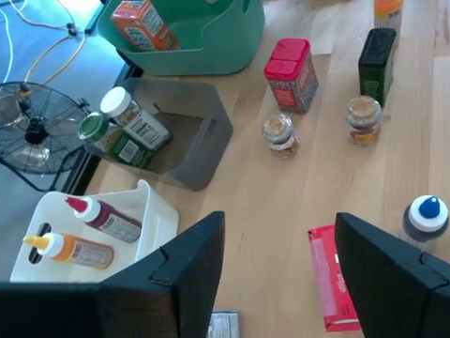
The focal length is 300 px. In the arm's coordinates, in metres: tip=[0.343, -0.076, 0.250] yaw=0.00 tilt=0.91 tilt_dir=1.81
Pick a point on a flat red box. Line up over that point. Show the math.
Flat red box: at (329, 281)
Going straight down, the gripper lands at: (320, 286)
Offset right in the picture ≈ 0.007 m
Offset up in the picture ≈ 0.003 m
Picture right, in the arm's axes = (cos(yaw), sin(yaw)) = (cos(0.00), sin(0.00)) = (1.000, 0.000)
Picture up, in the arm's axes = (-sin(yaw), cos(yaw)) = (0.000, 1.000)
Move = offset right × picture right + offset up × picture up = 0.007 × (1.000, 0.000) + 0.003 × (0.000, 1.000) = (0.007, 0.003) m
New position = tip + move = (0.343, -0.076) + (0.007, 0.003) = (0.350, -0.073) m
Distance to move = √(0.007² + 0.003²) = 0.008 m
Lined up already (within 0.02 m)? 0.008 < 0.02, so yes
